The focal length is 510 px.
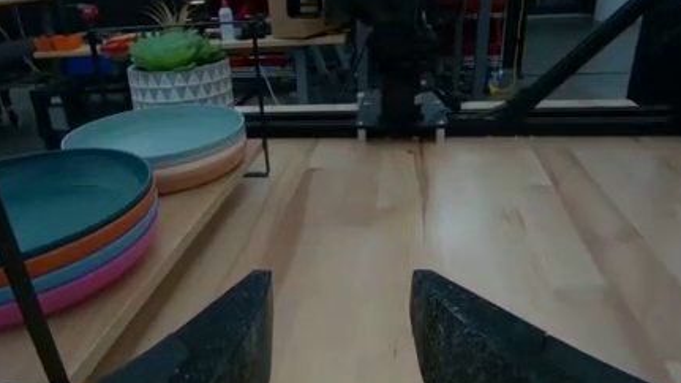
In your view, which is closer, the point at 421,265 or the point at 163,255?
the point at 163,255

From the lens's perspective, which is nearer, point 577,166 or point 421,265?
point 421,265

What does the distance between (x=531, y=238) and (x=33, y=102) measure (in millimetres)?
3265

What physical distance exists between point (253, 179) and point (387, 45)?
0.24 m

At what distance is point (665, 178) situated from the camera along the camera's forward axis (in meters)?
0.58

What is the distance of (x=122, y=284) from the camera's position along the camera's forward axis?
1.084 feet

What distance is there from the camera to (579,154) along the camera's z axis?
0.65 meters

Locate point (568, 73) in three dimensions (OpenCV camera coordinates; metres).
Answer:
(0.292, -0.151, 0.684)

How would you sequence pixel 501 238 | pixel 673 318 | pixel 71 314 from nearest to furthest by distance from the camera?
pixel 71 314 < pixel 673 318 < pixel 501 238

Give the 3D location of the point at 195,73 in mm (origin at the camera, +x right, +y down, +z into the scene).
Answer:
(-178, -144, 618)

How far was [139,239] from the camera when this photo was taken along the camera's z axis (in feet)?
1.10

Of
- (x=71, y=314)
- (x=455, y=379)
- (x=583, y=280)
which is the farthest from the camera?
(x=583, y=280)

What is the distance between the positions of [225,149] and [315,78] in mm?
2926

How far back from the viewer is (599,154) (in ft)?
2.13

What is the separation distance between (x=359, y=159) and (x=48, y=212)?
1.262 feet

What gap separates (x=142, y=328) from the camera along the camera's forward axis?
35.4 cm

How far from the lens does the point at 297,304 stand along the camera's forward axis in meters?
0.38

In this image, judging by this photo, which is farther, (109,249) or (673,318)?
(673,318)

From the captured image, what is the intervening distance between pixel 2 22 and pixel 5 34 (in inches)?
3.03

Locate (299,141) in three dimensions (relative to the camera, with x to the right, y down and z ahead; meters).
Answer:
(-0.061, -0.071, 0.740)

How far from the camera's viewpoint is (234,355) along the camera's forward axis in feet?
0.23

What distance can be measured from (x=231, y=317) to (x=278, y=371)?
25.3 cm

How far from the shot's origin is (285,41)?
8.716 feet
